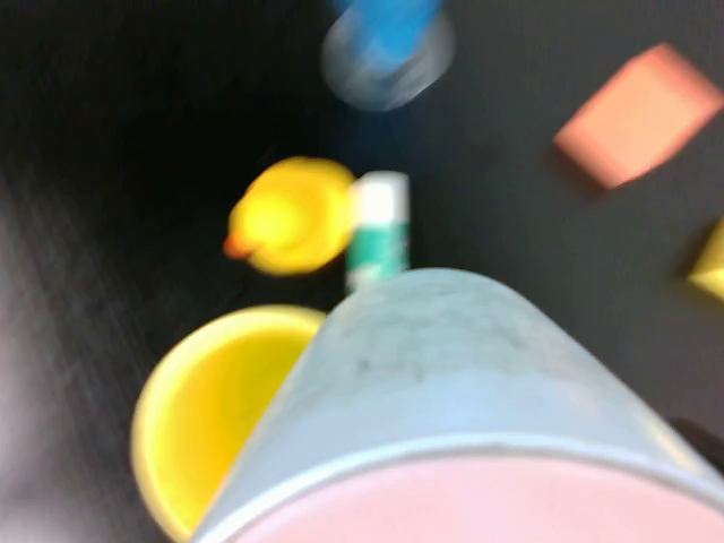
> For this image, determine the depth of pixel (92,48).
288 millimetres.
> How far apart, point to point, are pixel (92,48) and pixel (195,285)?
109 millimetres.
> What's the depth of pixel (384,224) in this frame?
278 millimetres.
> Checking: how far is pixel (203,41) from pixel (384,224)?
109 millimetres.
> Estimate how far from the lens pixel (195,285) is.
279 millimetres.
